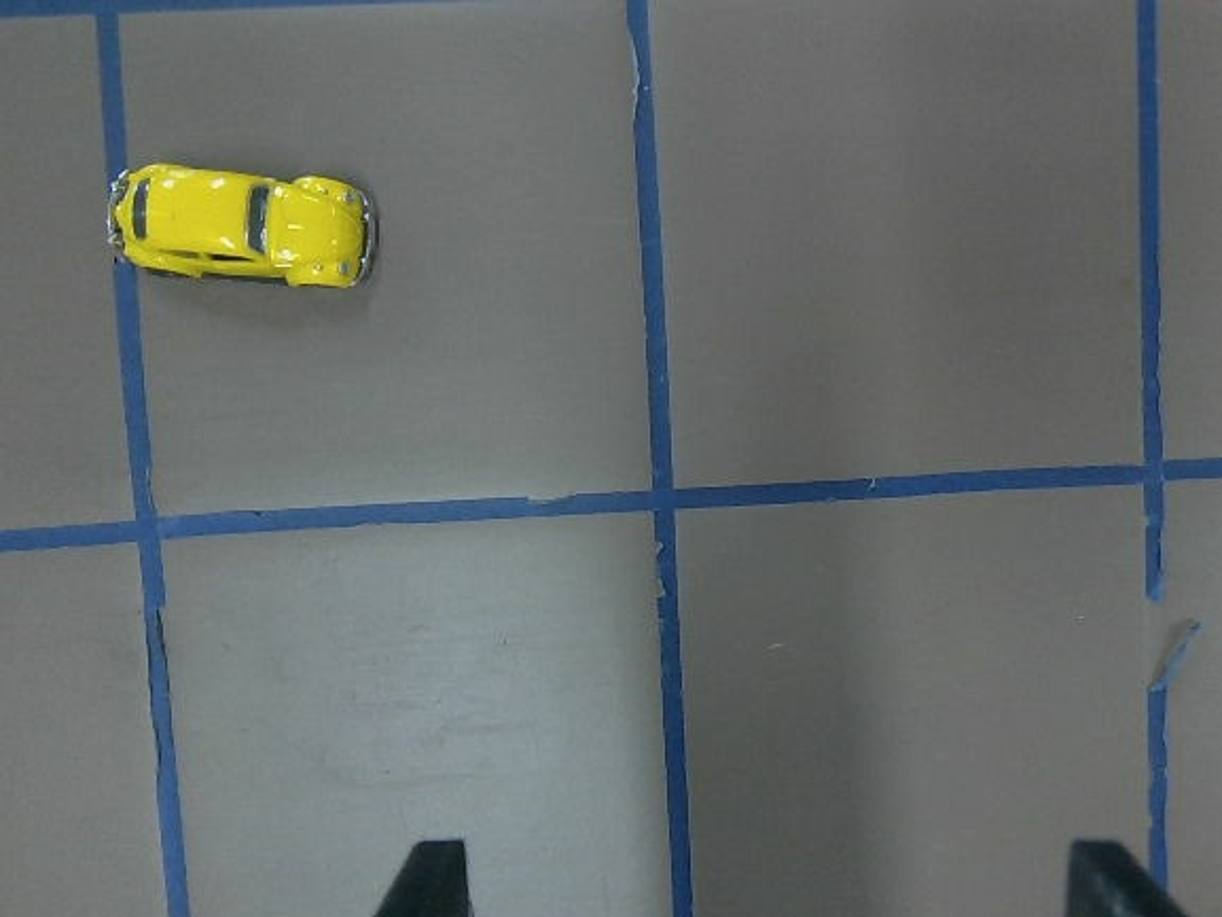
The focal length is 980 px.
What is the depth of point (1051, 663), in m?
0.488
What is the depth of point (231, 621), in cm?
46.5
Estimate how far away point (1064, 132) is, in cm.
47.2
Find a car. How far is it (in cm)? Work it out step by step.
Pixel: (181, 221)
Edge pixels: (109, 214), (375, 237)
Apparent size = √((375 - 109)² + (237 - 214)²) = 267 px
Actual size ≈ 11.5 cm
Depth = focal length · actual size / apparent size = 980 · 11.5 / 267 = 42.2 cm
